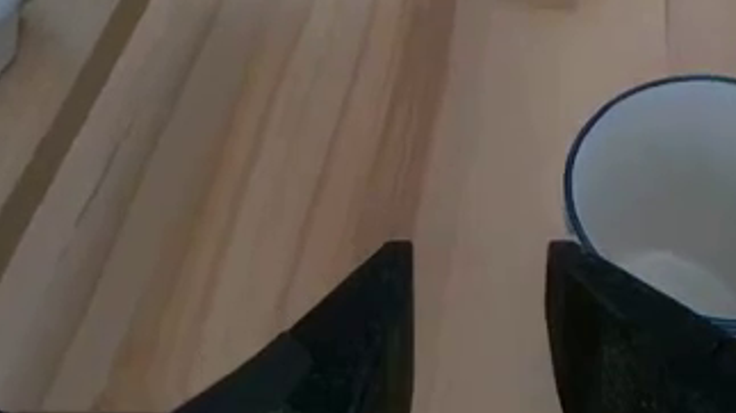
### Hey, which is nearer the camera, the spot at pixel (244,379) or the spot at pixel (265,279)?
A) the spot at pixel (265,279)
B) the spot at pixel (244,379)
B) the spot at pixel (244,379)

### What distance separates the spot at pixel (434,345) from the spot at pixel (265,279)?
A) 8 centimeters
B) 13 centimeters
A) 8 centimeters

### Check whether the distance from the camera to the spot at pixel (162,158) is below 80 centimeters.
A) No
B) Yes
B) Yes

### I'd like the distance from the camera to the spot at pixel (301,172).
A) 36 centimeters
B) 20 centimeters
A) 36 centimeters

### So how far away from us is the spot at pixel (434,345) in this picture?
A) 20 centimeters
B) 13 centimeters
C) 47 centimeters
D) 31 centimeters
D) 31 centimeters

### Could you estimate how far the spot at pixel (331,204) is from the camera?
A) 77 centimeters
B) 35 centimeters
C) 24 centimeters
D) 52 centimeters
B) 35 centimeters

### Where along the depth axis is the spot at pixel (465,46), counting from the camera?
A) 39 centimeters
B) 20 centimeters
A) 39 centimeters

### What's the straight distance from the spot at pixel (244,379) over to the spot at pixel (301,172)?
A) 16 centimeters
B) 30 centimeters
B) 30 centimeters

